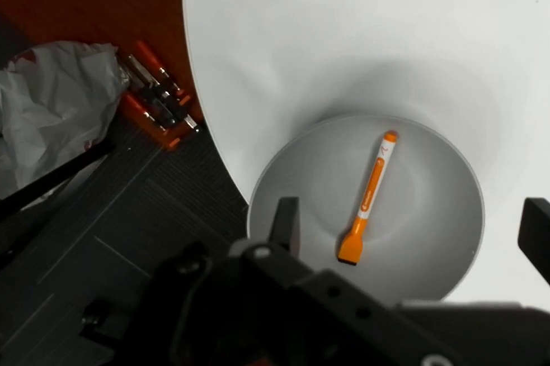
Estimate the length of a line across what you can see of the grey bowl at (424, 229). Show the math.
Physical size ≈ 16.3 cm
Opposite edges: (278, 153), (477, 250)
Apparent size = √((477 − 278)² + (250 − 153)²) = 221 px
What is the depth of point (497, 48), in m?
0.32
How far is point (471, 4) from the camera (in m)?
0.31
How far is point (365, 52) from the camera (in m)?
0.32
